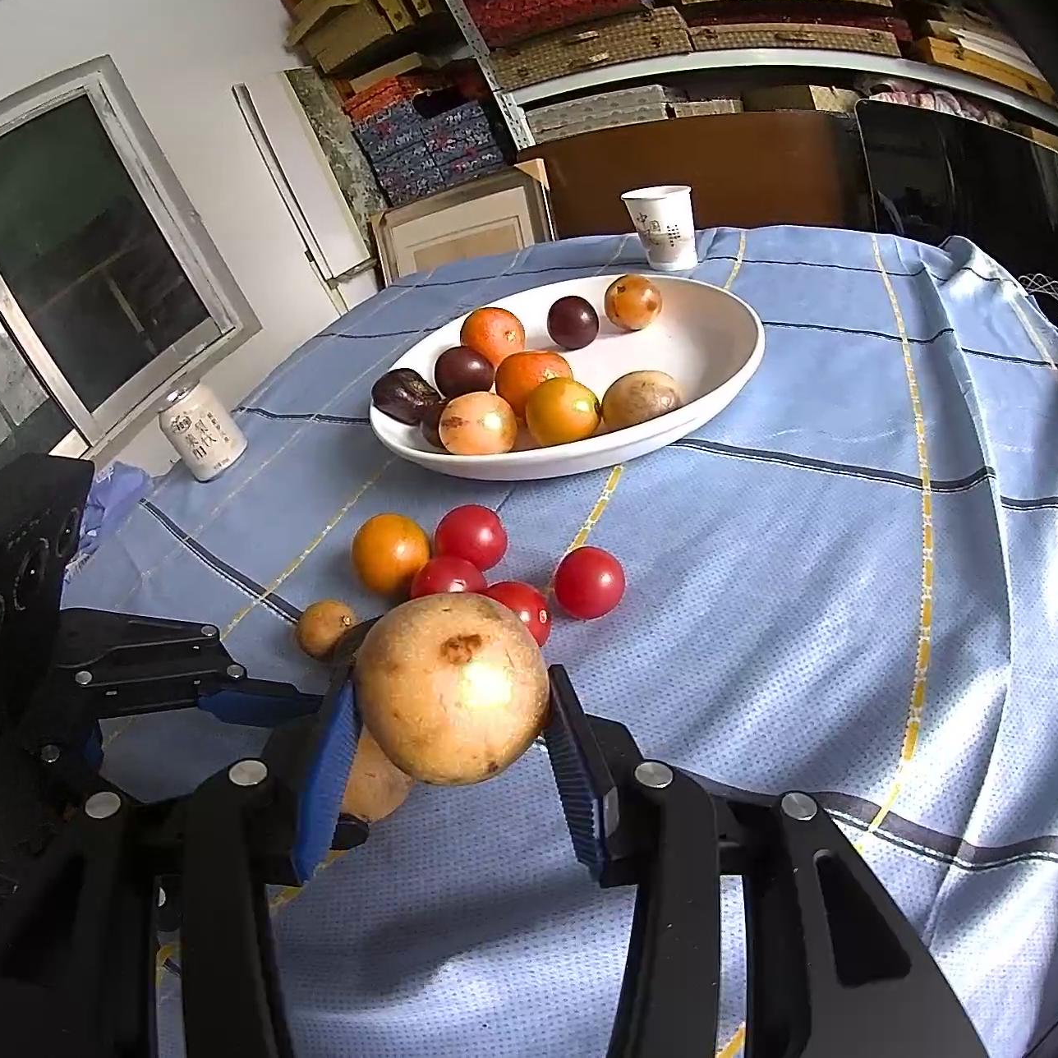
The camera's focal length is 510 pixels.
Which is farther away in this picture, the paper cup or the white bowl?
paper cup

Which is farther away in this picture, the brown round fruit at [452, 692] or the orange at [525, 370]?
orange

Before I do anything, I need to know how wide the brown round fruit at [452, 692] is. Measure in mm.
41

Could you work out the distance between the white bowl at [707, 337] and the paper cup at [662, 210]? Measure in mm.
208

